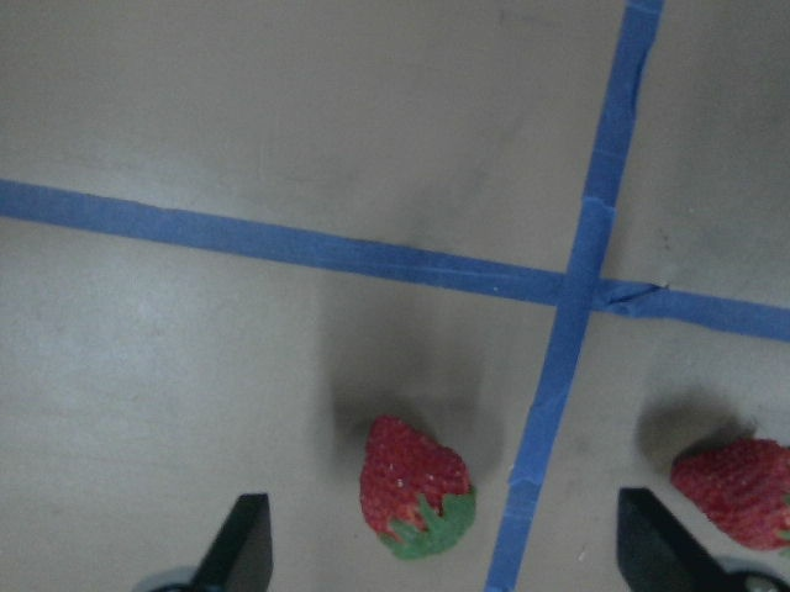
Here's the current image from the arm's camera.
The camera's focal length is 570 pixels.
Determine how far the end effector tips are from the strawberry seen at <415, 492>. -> 15 mm
